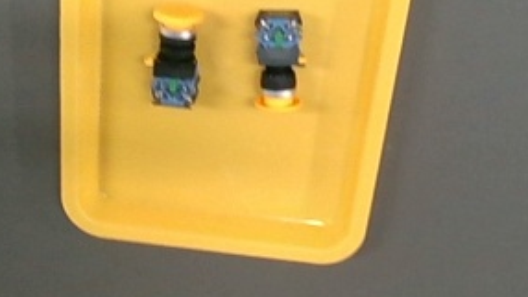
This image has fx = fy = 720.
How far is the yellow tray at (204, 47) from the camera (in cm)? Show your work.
Physical size: about 26.6 cm
Endpoints: (61, 30), (394, 71)
Apparent size = sqrt((394 - 61)^2 + (71 - 30)^2) = 336 px
Distance from the camera = focal length * physical size / apparent size = 720 * 26.6 / 336 = 57.0 cm
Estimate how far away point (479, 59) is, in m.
0.589
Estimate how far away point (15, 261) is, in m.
0.684
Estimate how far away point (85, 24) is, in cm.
57.1
